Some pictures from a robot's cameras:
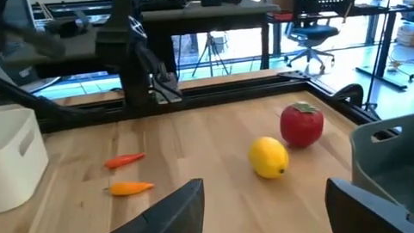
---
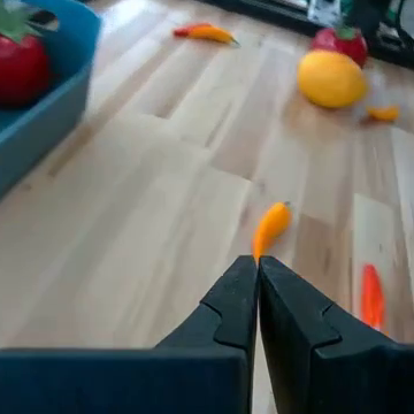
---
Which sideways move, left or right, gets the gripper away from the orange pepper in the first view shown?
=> right
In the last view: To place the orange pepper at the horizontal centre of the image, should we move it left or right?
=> left
